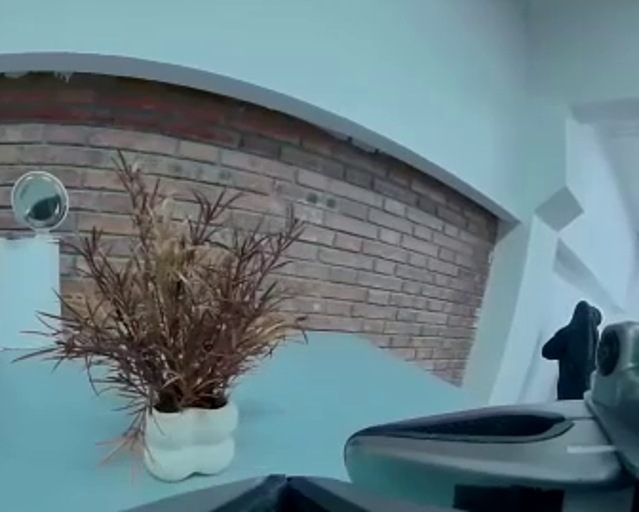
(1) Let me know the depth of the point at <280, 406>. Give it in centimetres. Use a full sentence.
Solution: From the lens, the point at <280, 406> is about 39.0 centimetres away.
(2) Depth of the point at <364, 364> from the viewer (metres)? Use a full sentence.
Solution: Measured from the camera, the point at <364, 364> is 0.681 metres away.
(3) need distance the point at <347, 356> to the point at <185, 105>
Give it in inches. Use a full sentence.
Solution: distance from the point at <347, 356> to the point at <185, 105> is roughly 32.3 inches
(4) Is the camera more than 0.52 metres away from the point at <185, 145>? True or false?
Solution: true
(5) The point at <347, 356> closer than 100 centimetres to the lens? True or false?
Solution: true
